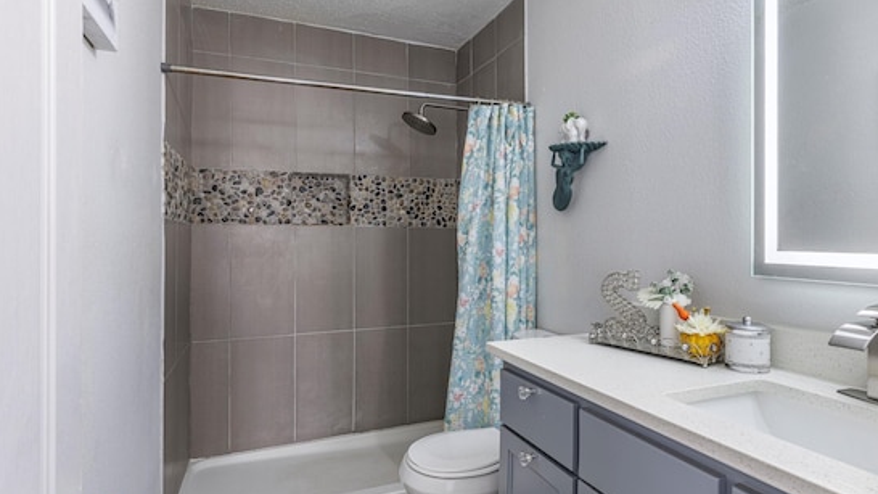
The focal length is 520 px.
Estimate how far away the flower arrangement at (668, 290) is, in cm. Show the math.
Edge pixels: (638, 291), (693, 291)
Physical size ≈ 16.5 cm
Apparent size = 693 − 638 = 55 px
Distance = focal length × physical size ÷ apparent size = 520 × 16.5 ÷ 55 = 156.0 cm
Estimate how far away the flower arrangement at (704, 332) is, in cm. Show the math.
Edge pixels: (703, 308), (703, 360)
Physical size ≈ 13.6 cm
Apparent size = 360 − 308 = 52 px
Distance = focal length × physical size ÷ apparent size = 520 × 13.6 ÷ 52 = 136.0 cm
